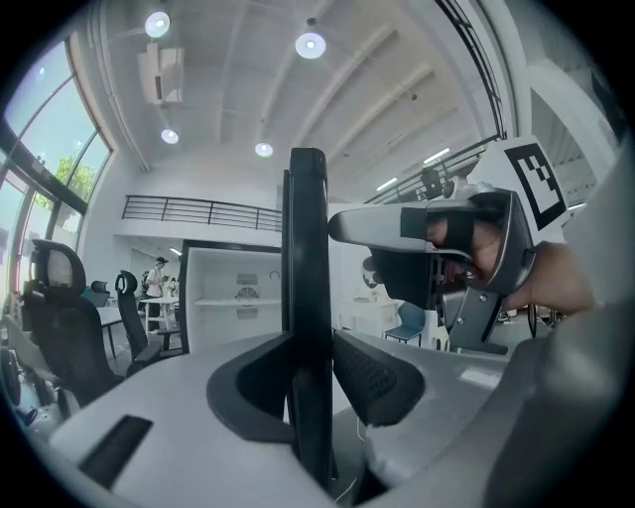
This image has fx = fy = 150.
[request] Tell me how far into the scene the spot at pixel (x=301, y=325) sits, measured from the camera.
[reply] Looks like 10.5 cm.
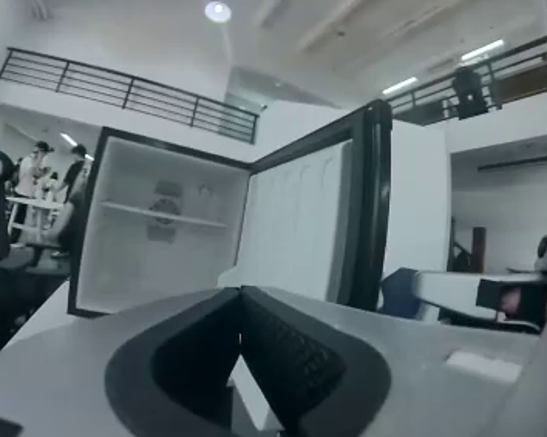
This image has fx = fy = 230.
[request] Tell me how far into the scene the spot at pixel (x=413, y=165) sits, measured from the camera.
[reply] Looks like 210.9 cm.
